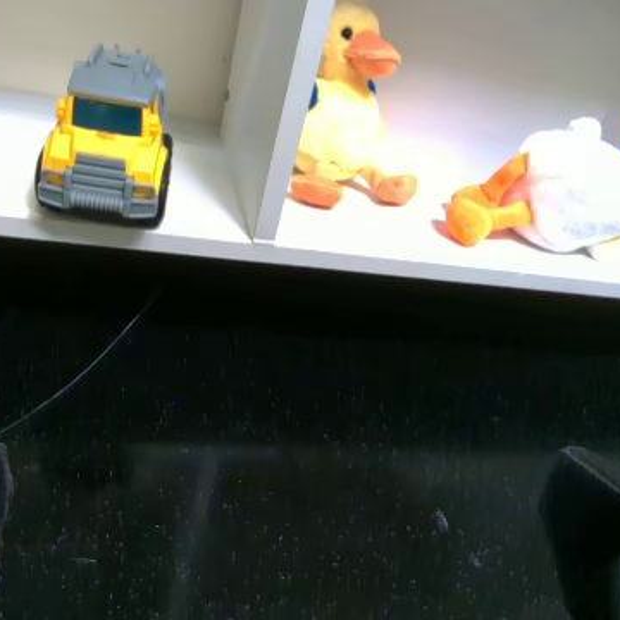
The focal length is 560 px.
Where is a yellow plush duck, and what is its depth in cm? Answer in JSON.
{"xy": [345, 128], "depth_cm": 35.6}
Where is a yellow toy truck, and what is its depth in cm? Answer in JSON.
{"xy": [104, 162], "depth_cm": 25.2}
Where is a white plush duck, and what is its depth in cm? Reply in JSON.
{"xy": [577, 192], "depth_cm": 34.0}
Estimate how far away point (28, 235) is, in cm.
27.8
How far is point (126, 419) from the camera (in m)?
0.300
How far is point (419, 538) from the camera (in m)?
0.276
